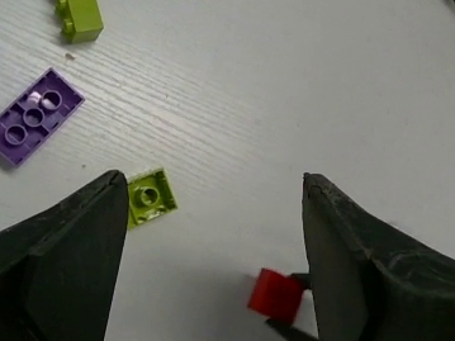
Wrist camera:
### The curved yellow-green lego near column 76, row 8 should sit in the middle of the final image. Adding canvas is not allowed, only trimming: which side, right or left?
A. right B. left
A.

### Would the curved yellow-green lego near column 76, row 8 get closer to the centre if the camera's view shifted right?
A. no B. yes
A.

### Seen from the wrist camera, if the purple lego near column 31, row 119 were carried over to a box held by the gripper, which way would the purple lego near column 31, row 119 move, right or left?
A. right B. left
A.

